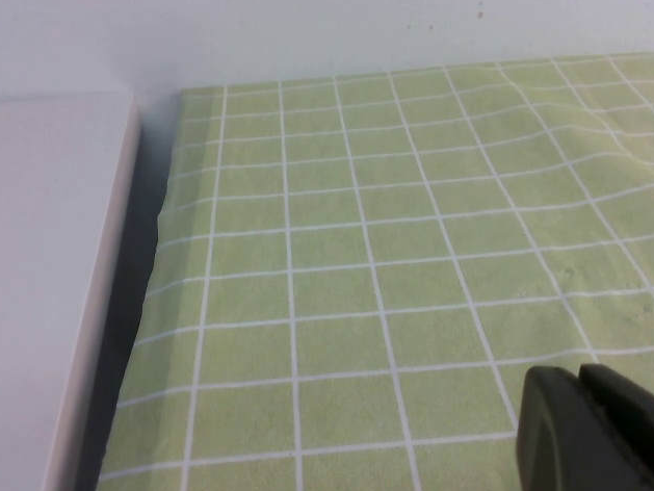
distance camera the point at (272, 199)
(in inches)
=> around 18.2 inches
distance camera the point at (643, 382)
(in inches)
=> around 12.6 inches
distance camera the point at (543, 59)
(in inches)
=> around 24.3 inches
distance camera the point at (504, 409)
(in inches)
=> around 12.3 inches
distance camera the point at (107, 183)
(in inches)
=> around 19.3 inches
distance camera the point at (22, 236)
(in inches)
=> around 17.4 inches
